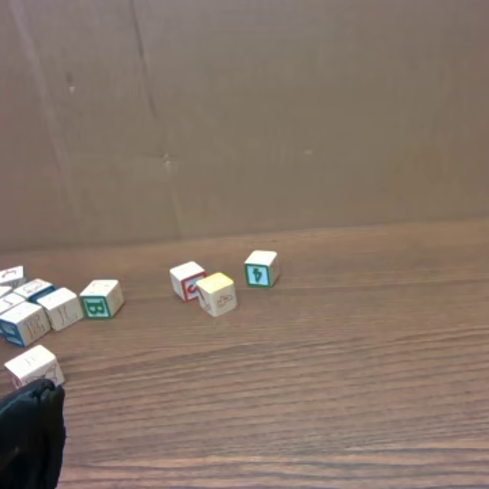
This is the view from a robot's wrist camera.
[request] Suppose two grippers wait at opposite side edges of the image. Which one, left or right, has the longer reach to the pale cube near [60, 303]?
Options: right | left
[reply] right
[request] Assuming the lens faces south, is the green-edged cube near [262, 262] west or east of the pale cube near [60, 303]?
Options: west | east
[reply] west
